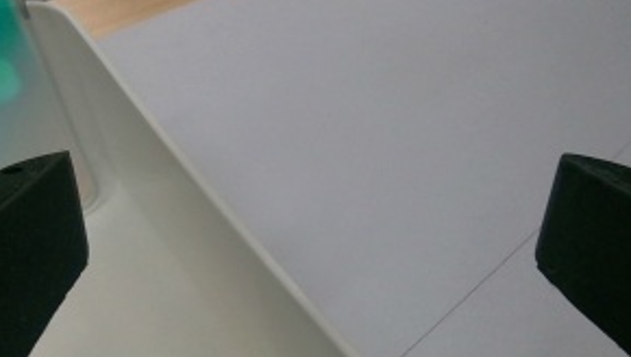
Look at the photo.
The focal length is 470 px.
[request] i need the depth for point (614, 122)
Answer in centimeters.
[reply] 34.9 cm
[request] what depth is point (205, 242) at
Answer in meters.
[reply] 0.175 m
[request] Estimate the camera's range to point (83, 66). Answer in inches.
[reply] 8.2 in
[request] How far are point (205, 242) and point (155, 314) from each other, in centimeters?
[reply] 6.4 cm
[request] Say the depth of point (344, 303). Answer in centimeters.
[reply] 23.2 cm
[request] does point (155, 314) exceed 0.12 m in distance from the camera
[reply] yep
